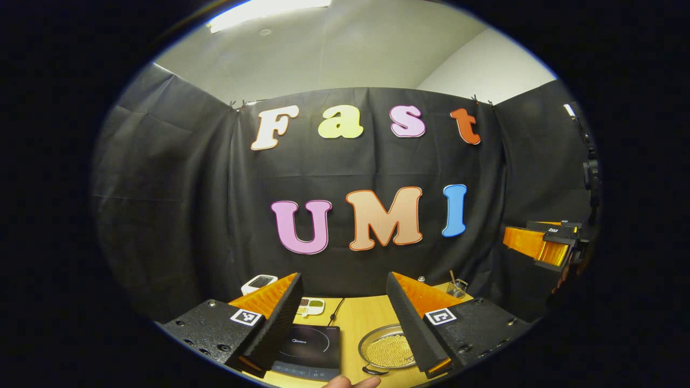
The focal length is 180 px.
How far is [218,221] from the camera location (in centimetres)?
72.2

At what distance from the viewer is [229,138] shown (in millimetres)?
822

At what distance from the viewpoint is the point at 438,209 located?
2.386 feet

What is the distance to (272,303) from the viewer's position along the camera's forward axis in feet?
0.284

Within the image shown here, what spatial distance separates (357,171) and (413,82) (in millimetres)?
1402

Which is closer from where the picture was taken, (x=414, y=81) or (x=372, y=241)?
(x=372, y=241)

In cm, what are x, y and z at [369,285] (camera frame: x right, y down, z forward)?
(11.5, 48.0, 72.8)

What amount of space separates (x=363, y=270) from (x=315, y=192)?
0.465 meters

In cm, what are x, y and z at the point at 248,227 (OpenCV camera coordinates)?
(-50.1, 17.4, 77.3)

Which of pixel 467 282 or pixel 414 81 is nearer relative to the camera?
pixel 467 282

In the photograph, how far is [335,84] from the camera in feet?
4.029

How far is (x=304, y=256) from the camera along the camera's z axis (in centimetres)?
75.0

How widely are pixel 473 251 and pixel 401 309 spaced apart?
94.5cm

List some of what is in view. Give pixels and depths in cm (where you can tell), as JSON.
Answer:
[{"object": "wire holder", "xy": [457, 288]}, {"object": "shallow silver pot", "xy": [385, 349]}, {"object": "wooden table", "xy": [353, 318], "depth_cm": 55.1}, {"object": "dark loop handle", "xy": [373, 372]}, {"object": "small dish", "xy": [310, 306], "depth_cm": 63.1}, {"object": "black induction cooktop", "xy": [311, 347]}]

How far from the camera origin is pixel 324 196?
0.751m

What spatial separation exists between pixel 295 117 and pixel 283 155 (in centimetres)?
25.4

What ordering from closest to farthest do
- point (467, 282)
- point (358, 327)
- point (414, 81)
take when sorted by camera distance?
point (358, 327)
point (467, 282)
point (414, 81)

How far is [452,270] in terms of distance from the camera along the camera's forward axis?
0.717 metres
